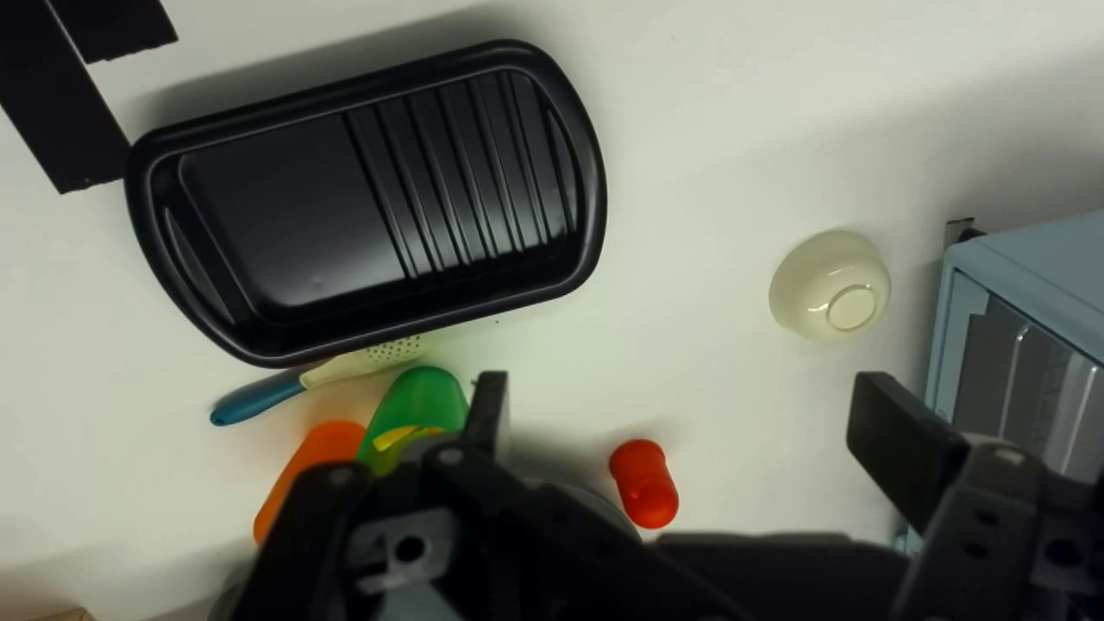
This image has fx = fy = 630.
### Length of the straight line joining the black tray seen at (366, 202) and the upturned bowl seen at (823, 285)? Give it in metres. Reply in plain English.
Straight-line distance, the black tray seen at (366, 202) to the upturned bowl seen at (823, 285): 0.294m.

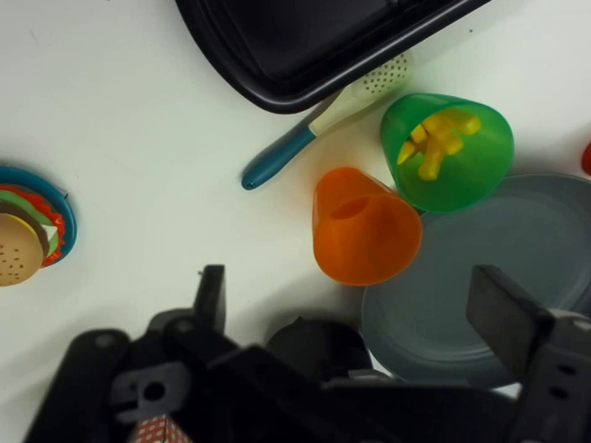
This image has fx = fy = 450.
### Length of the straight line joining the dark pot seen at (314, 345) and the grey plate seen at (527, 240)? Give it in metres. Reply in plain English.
Straight-line distance, the dark pot seen at (314, 345) to the grey plate seen at (527, 240): 0.224m.

